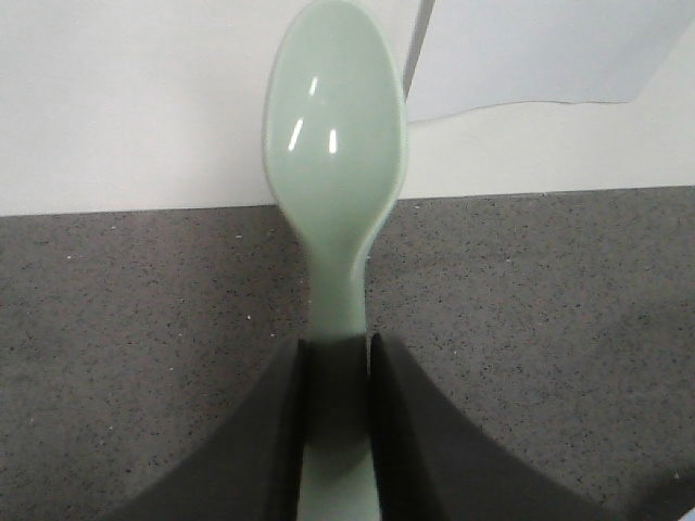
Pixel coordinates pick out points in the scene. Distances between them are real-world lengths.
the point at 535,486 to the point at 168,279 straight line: 42.1 cm
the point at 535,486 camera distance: 6.4 cm
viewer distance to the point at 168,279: 45.2 cm
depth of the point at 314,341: 11.5 cm
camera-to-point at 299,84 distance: 14.3 cm
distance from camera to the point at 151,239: 47.6 cm
